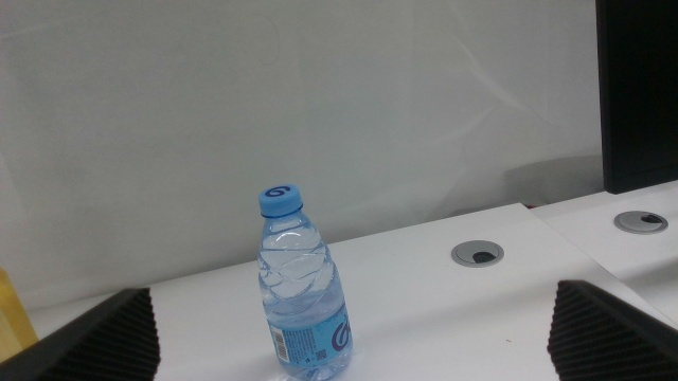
Depth estimate for the surface at (x=164, y=212), please. Report lengths in inches. -> 23.8 in
how far away is the surface at (x=565, y=318) from the camera in this shot
Report lengths in inches. -> 4.4 in
Of the surface at (x=320, y=138) and the surface at (x=629, y=365), is the latter farther from the camera? Return a boolean. -> False
Is the surface at (x=70, y=171) nearer to the camera than the surface at (x=647, y=147), or the other way round? -> The surface at (x=647, y=147)
From the camera, how far is the surface at (x=521, y=219)? Report lengths in inches. -> 24.3 in
distance the surface at (x=320, y=138) and the surface at (x=70, y=171)
Report lengths in inches. -> 11.7 in
